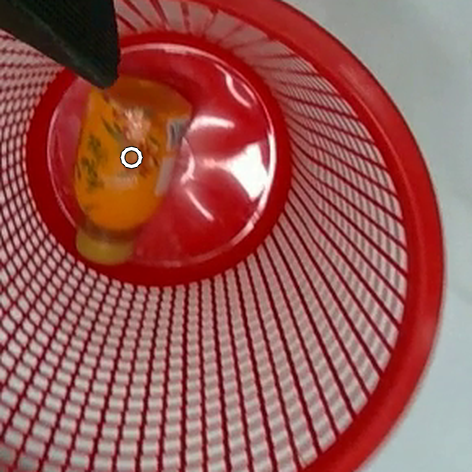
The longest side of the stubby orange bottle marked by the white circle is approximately 0.120 metres.
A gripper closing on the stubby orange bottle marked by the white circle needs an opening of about 0.057 metres.
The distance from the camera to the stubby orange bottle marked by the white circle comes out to 0.369 metres.
